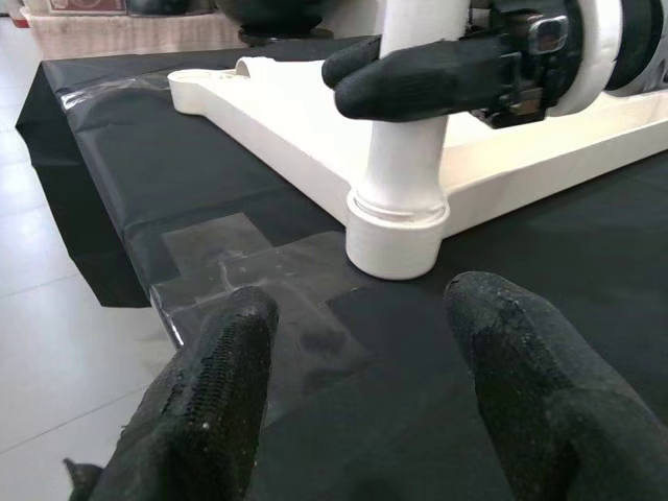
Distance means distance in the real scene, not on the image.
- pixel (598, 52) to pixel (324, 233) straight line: 6.8 in.
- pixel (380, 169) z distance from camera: 8.3 in.
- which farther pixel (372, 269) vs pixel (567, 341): Pixel (372, 269).
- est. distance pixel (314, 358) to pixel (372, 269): 2.5 in.
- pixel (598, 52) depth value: 6.1 in.
